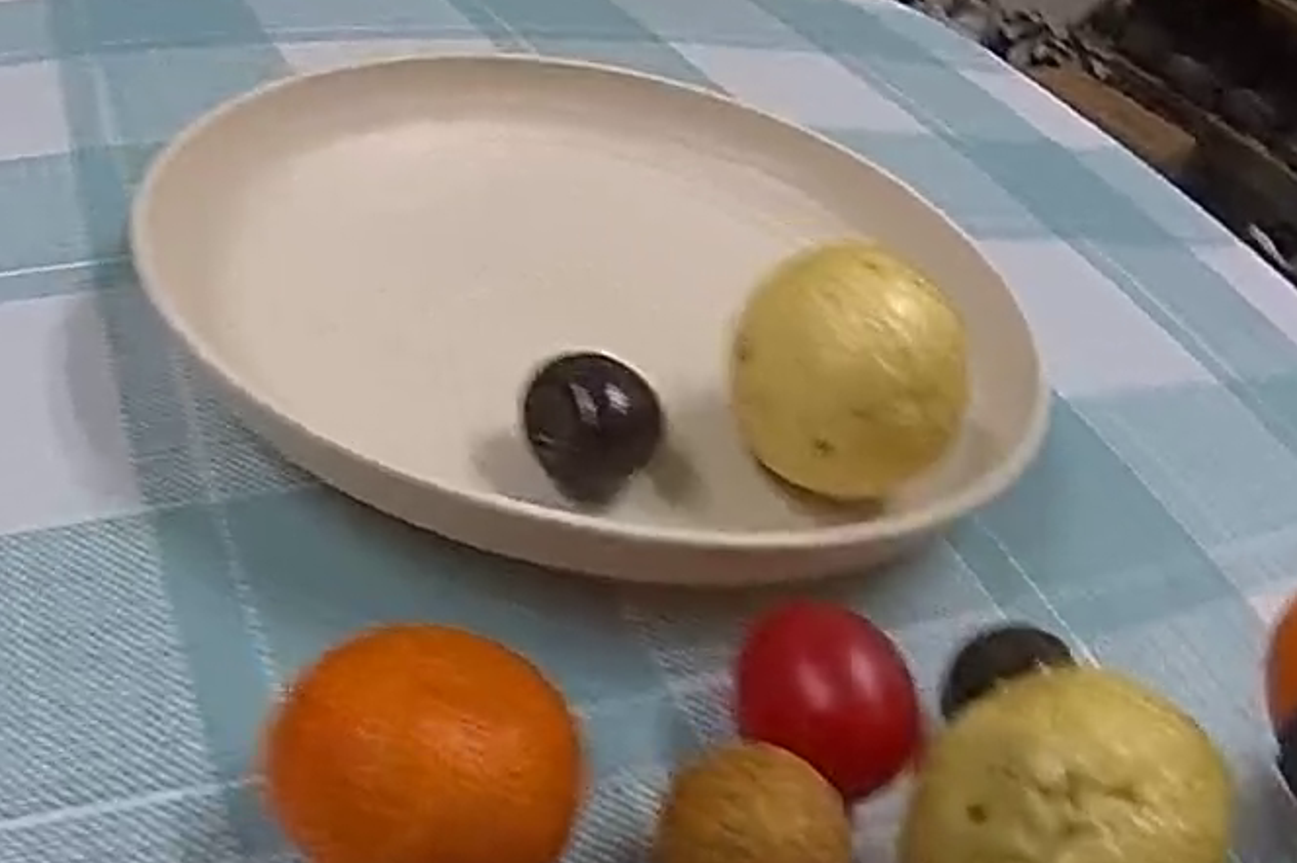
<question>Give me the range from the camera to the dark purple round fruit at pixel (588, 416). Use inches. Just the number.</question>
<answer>8.1</answer>
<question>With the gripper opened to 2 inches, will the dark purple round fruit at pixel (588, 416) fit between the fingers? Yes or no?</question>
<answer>yes</answer>
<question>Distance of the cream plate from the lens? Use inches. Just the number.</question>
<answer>10.6</answer>
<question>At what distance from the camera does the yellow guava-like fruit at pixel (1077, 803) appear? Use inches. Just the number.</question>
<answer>5.2</answer>
